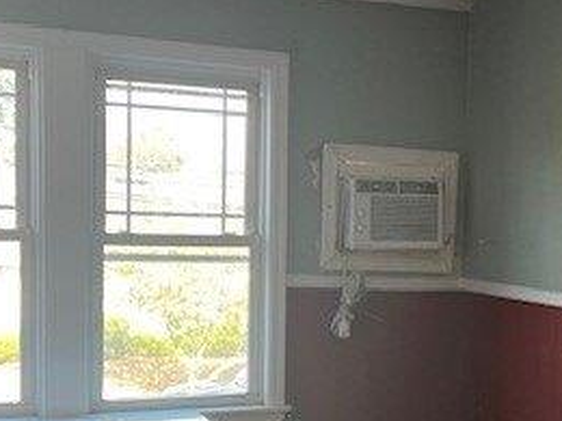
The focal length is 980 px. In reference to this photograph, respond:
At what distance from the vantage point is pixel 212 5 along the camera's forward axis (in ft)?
12.9

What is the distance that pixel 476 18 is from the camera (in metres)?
4.20

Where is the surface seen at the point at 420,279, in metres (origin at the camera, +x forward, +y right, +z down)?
(4.17, 0.60, 0.30)

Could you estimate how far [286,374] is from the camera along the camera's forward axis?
13.1 ft

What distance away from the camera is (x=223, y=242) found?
157 inches

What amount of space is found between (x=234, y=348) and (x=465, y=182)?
1.22 metres

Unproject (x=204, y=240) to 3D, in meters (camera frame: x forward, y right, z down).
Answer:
(3.95, -0.30, 0.12)

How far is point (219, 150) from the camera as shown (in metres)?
4.01

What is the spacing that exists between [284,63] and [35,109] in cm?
97

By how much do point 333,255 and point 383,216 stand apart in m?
0.27

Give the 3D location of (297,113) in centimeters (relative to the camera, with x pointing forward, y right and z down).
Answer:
(403, 7, -39)

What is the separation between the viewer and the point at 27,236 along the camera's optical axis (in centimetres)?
376

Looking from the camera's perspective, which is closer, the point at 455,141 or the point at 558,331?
the point at 558,331

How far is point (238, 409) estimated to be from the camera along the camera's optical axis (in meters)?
3.95

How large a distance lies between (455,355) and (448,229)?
0.56m

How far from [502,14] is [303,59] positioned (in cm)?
83

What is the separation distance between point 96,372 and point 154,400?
10.2 inches

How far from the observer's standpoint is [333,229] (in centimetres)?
405

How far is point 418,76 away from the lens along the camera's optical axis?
4.18 metres
